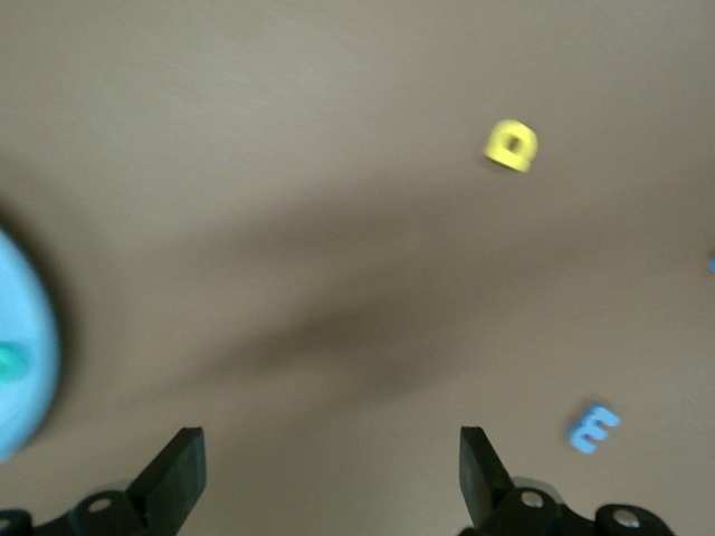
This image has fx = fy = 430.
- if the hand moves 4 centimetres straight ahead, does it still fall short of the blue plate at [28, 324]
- Yes.
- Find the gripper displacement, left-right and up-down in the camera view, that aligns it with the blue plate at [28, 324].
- Left: 17.5 centimetres, up: 2.7 centimetres.
